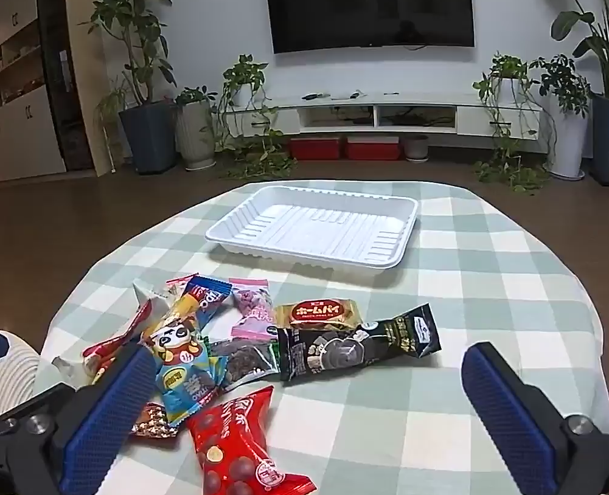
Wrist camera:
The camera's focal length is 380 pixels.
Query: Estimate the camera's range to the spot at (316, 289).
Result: From the look of it, the spot at (316, 289) is 17.4 inches from the camera.
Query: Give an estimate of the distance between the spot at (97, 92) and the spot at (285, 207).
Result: The Euclidean distance from the spot at (97, 92) to the spot at (285, 207) measures 120.9 inches.
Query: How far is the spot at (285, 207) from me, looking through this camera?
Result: From where the picture was taken, the spot at (285, 207) is about 25.2 inches away.
